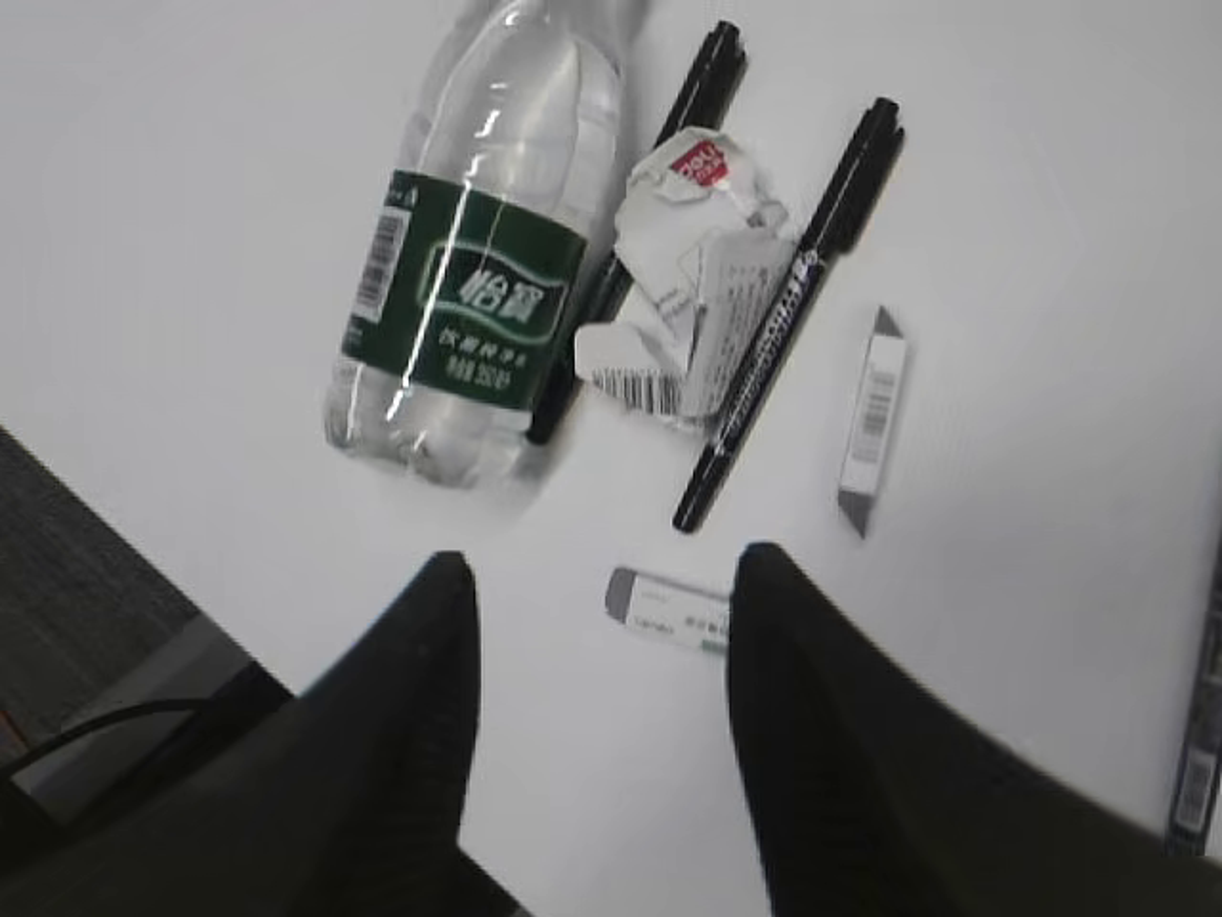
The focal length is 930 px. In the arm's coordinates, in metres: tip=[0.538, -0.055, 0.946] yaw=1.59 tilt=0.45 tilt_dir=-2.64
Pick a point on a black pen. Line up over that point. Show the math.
Black pen: pixel (850, 195)
Going straight down, the gripper lands at: (715, 490)
Offset right in the image ≈ 0.040 m
Offset up in the image ≈ 0.086 m
Image right, in the arm's axes = (cos(yaw), sin(yaw)) = (cos(1.59), sin(1.59)) = (-0.019, 1.000)
Image up, in the arm's axes = (-sin(yaw), cos(yaw)) = (-1.000, -0.019)
Move = offset right × image right + offset up × image up = 0.040 × (-0.019, 1.000) + 0.086 × (-1.000, -0.019) = (-0.087, 0.038) m
Target = tip + move = (0.538, -0.055) + (-0.087, 0.038) = (0.451, -0.017) m
Distance to move = √((-0.087)² + 0.038²) = 0.095 m
Already lined up (within 0.02 m)? 0.095 ≥ 0.02, so no
